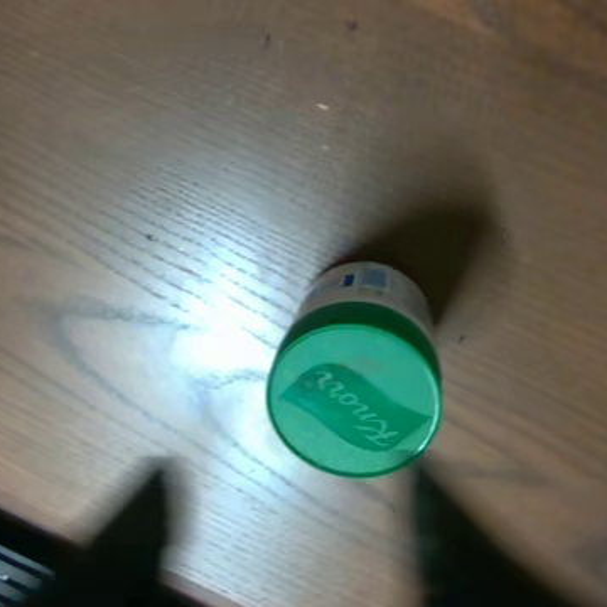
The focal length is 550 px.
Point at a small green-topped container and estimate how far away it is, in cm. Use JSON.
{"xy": [354, 386], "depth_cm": 20.0}
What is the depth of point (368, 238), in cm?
26.5
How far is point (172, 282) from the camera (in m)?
0.294
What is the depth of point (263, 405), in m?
0.309
